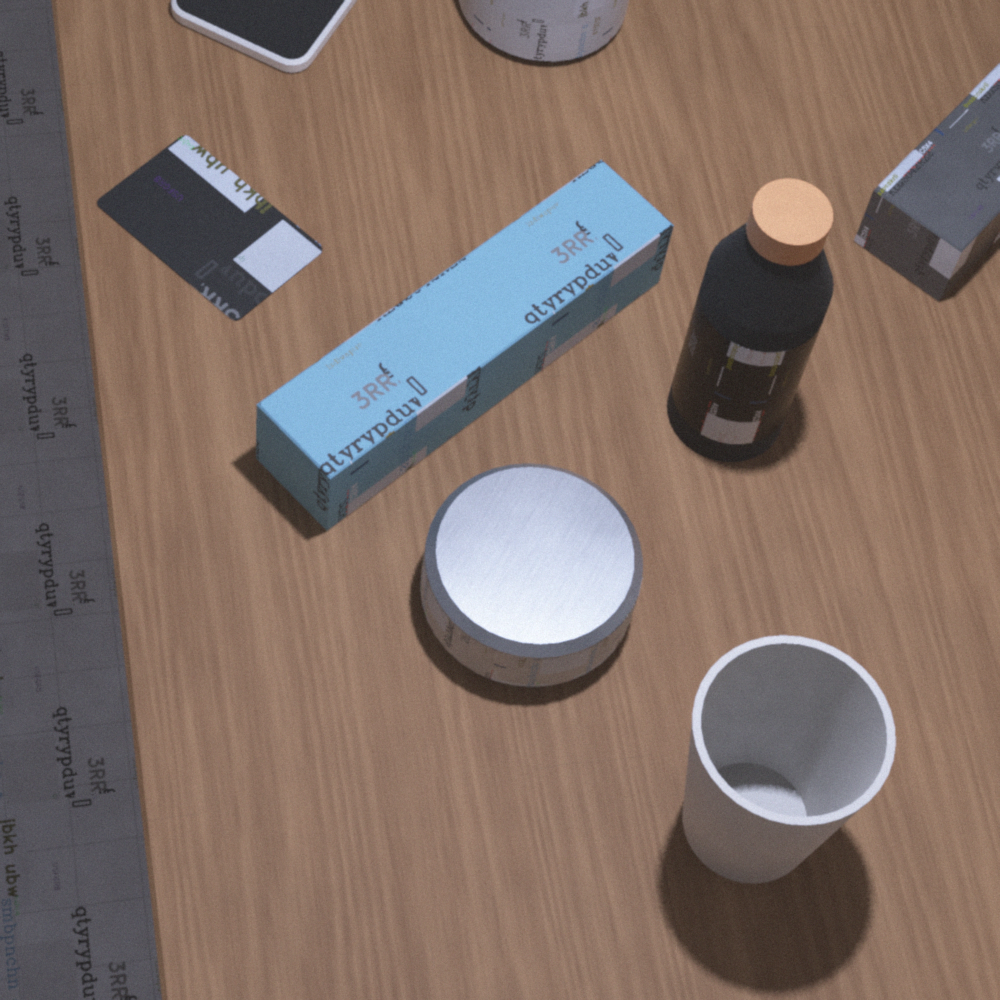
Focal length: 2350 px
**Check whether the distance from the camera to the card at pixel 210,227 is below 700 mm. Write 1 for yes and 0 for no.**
0

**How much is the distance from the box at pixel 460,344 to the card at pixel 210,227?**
~139 mm.

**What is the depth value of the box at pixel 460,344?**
~938 mm.

